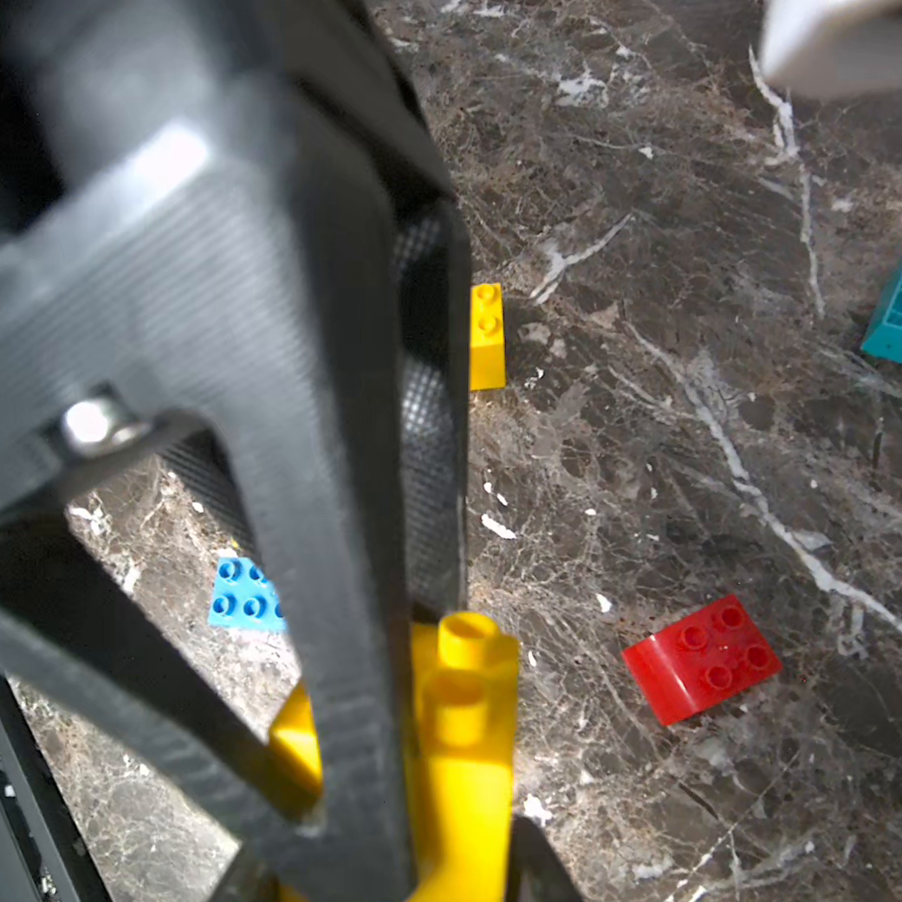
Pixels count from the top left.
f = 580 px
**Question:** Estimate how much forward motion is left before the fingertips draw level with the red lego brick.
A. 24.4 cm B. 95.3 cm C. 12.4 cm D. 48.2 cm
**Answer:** C

